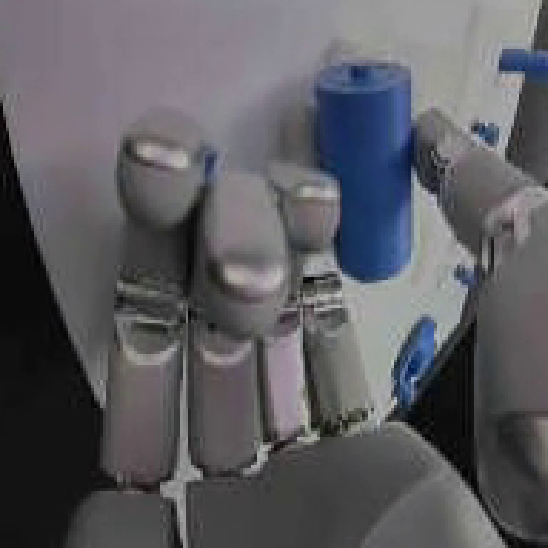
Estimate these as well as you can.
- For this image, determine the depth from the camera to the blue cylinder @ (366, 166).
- Estimated at 0.126 m.
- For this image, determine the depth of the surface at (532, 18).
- Estimated at 0.250 m.
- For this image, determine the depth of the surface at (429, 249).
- Estimated at 0.279 m.
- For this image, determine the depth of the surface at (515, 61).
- Estimated at 0.211 m.
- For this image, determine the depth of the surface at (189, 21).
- Estimated at 0.101 m.
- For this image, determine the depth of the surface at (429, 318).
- Estimated at 0.337 m.
